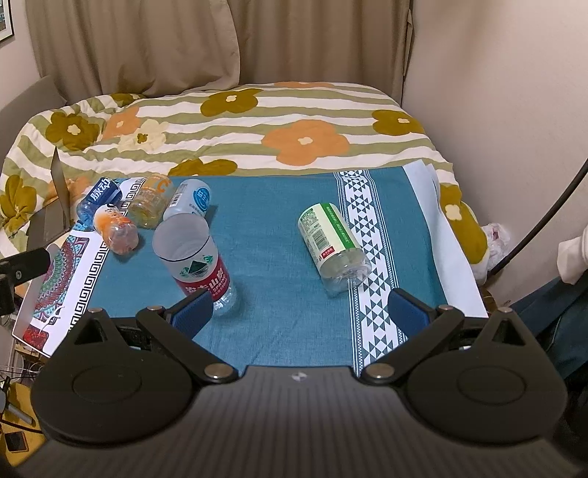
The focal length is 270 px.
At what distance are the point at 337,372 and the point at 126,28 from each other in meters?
1.698

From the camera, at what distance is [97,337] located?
0.071 m

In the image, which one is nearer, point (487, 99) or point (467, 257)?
point (467, 257)

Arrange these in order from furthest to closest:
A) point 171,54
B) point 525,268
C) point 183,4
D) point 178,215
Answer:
point 171,54, point 183,4, point 525,268, point 178,215

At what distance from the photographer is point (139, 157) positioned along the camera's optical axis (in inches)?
34.19

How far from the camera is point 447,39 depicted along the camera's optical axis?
786mm

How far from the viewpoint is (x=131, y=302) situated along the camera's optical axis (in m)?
0.324

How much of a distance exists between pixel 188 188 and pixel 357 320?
0.989 feet

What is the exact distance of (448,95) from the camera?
0.892m

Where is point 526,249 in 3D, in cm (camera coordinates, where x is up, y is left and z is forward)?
(-6.7, -66.1, 58.4)

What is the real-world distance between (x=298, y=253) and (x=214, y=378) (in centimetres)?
32.7

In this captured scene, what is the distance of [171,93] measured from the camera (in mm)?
1318

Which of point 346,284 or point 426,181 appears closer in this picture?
point 346,284

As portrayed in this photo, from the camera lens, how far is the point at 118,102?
1.210 m

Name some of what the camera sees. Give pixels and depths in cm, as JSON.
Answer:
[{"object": "blue bottle", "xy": [97, 199], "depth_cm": 38.6}, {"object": "orange cup", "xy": [115, 229], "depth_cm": 34.0}, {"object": "teal cloth", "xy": [279, 228], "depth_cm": 41.0}, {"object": "red-labelled cup", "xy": [197, 262], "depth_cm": 24.2}, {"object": "yellow cup", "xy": [150, 202], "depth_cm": 38.4}, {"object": "patterned mat", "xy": [70, 279], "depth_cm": 33.9}]

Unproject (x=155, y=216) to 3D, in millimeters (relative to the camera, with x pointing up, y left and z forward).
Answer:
(15, 225, 393)

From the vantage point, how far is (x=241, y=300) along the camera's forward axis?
334 millimetres

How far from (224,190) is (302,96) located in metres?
0.807
